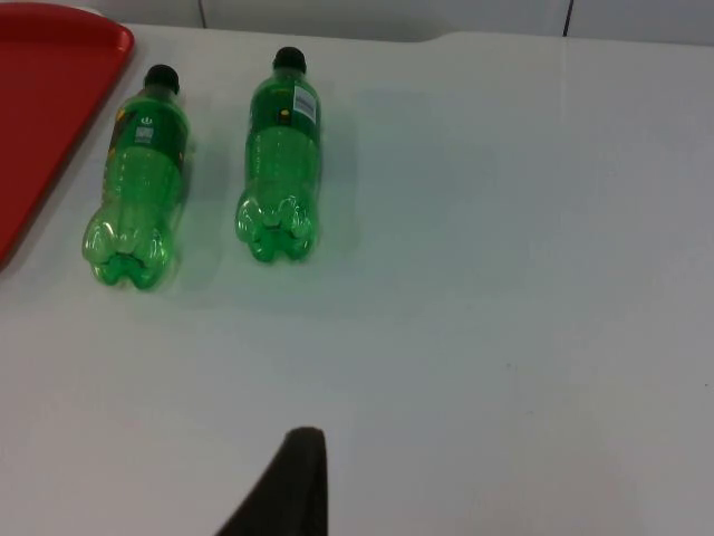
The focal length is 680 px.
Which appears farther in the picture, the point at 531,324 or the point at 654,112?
the point at 654,112

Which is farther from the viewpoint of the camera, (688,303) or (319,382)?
(688,303)

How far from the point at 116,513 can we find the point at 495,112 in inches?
18.31

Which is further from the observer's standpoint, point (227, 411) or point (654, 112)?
point (654, 112)

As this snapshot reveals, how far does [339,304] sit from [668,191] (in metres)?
0.289

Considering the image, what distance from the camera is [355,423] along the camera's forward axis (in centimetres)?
43.0

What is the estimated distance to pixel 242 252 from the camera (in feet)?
1.737

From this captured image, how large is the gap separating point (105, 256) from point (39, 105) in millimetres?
262

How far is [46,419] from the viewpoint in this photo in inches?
17.31

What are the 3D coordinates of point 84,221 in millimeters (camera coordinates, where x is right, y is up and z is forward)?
(-221, 54, 557)

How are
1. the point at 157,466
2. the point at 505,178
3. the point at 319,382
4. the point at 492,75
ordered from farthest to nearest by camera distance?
the point at 492,75, the point at 505,178, the point at 319,382, the point at 157,466

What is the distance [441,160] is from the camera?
594 millimetres

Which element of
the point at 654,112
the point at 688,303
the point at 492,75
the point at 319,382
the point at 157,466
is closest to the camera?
the point at 157,466

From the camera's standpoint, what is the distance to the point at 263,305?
19.46 inches

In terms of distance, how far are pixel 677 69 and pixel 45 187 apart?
23.46 inches

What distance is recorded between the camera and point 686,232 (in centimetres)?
52.8

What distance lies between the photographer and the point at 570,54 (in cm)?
69.5

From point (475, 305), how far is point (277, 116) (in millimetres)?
218

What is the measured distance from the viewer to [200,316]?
0.489 metres

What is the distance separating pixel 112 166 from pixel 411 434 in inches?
11.94

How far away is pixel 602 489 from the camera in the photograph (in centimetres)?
39.7

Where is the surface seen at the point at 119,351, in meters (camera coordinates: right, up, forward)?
(-0.163, -0.044, 0.472)

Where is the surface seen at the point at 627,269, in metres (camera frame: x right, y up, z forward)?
(0.201, 0.013, 0.506)
